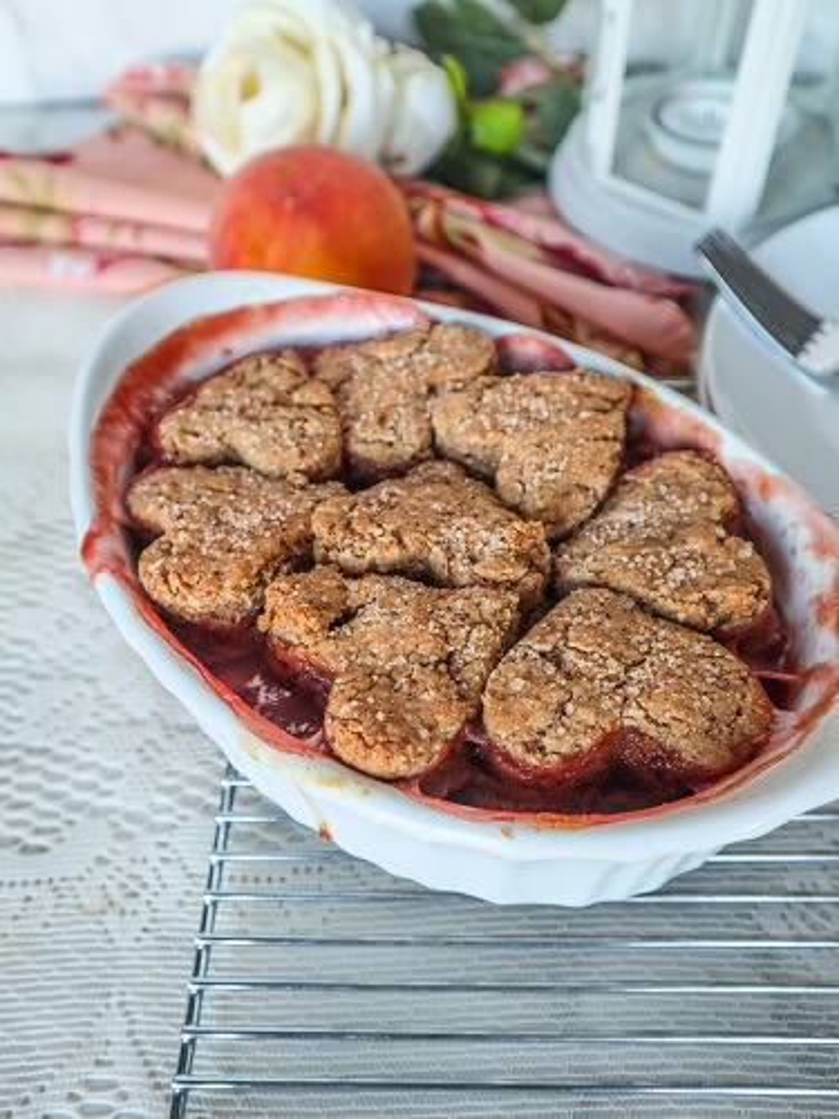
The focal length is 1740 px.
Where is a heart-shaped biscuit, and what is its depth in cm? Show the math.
Location: (623, 697)
Edge pixels: (486, 685), (770, 710)
Apparent size = √((770 - 486)² + (710 - 685)²) = 285 px
True size ≈ 7.2 cm
Depth = focal length × true size / apparent size = 1740 × 7.2 / 285 = 44.0 cm
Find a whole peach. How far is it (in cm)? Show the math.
Location: (314, 220)
Edge pixels: (218, 202), (412, 238)
Apparent size = √((412 - 218)² + (238 - 202)²) = 197 px
True size ≈ 6.7 cm
Depth = focal length × true size / apparent size = 1740 × 6.7 / 197 = 59.2 cm
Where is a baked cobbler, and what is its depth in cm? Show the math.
Location: (457, 571)
Edge pixels: (139, 450), (770, 706)
Apparent size = √((770 - 139)² + (706 - 450)²) = 681 px
True size ≈ 18.3 cm
Depth = focal length × true size / apparent size = 1740 × 18.3 / 681 = 46.8 cm
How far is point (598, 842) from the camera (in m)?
0.415
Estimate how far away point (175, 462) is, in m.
0.502
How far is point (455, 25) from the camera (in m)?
0.715
